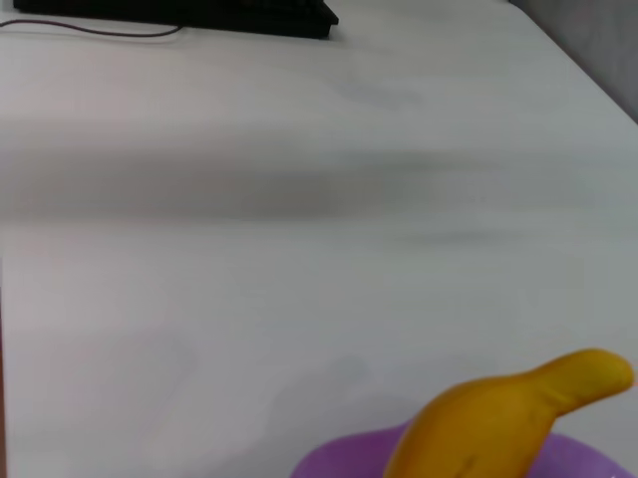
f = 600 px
Operator: If I drew a straight line from pixel <582, 23> to pixel <258, 319>, how long would it be in cm?
Robot: Approx. 55.8 centimetres.
Operator: Measured from the camera, is pixel <47, 446> farther than pixel <581, 227>? Reply YES or NO.
Robot: NO.
Operator: Hey, which is nearer the camera, pixel <100, 80> or pixel <258, 319>?
Robot: Pixel <258, 319>.
Operator: Pixel <507, 356> from pixel <179, 340>, distance in cm?
Robot: Approx. 19.1 centimetres.
Operator: What's the range from the camera to pixel <582, 23> in cm?
Robot: Approx. 68.6 centimetres.
Operator: Pixel <179, 340> is how far from the camera in cm?
Robot: Approx. 31.7 centimetres.
Operator: Tell me how far into the scene pixel <507, 356> sits, measured from the camera. Answer in cm.
Robot: Approx. 36.1 centimetres.
